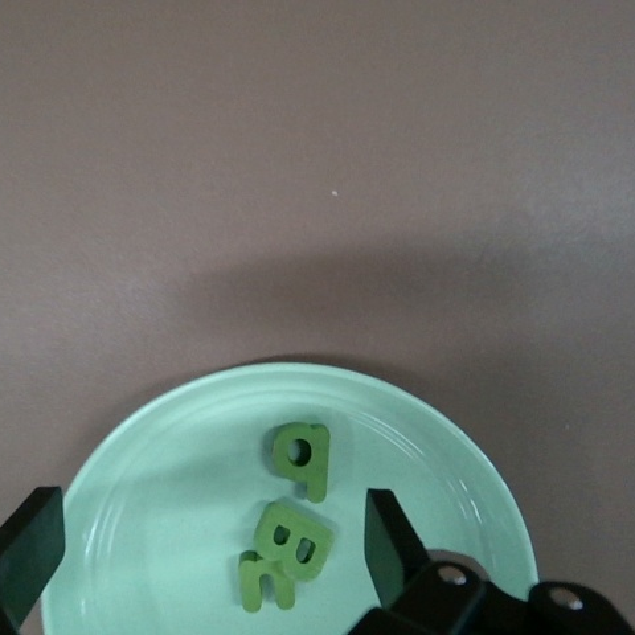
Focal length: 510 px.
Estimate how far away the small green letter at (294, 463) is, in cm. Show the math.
True size ≈ 2.3 cm
Edge pixels: (274, 463), (327, 463)
Size in the image = 327 − 274 = 53 px
Distance from the camera = focal length × true size ÷ size in the image = 510 × 2.3 ÷ 53 = 22.1 cm
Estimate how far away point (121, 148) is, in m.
0.225
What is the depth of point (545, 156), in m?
0.218
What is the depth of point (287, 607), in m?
0.222
